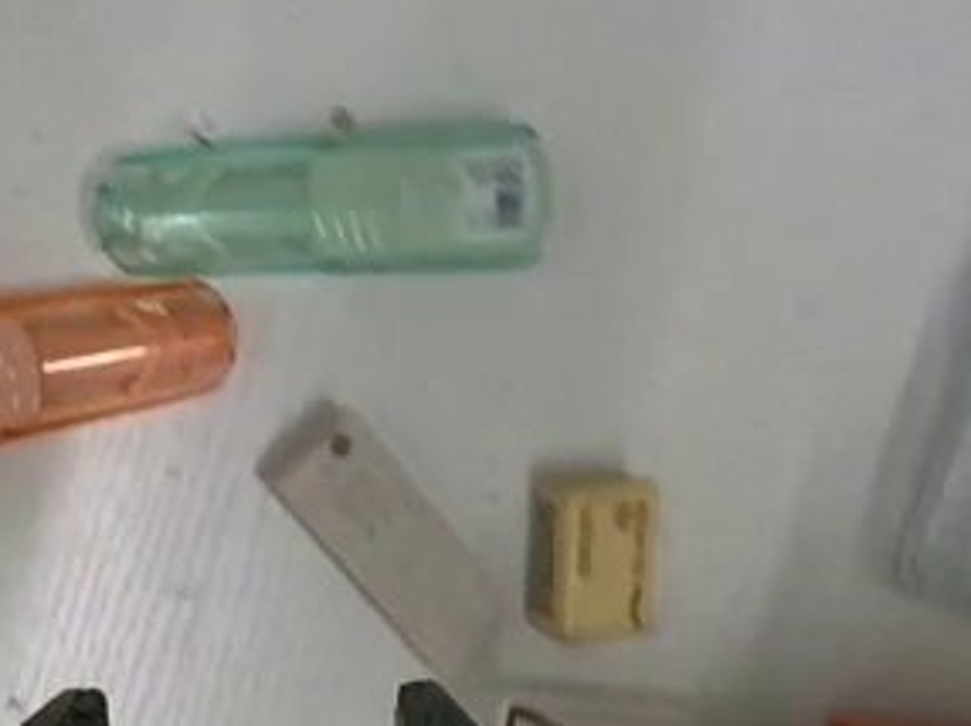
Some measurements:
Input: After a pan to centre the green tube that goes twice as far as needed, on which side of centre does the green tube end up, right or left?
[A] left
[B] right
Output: [B]
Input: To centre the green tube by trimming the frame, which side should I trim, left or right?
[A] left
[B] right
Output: [B]
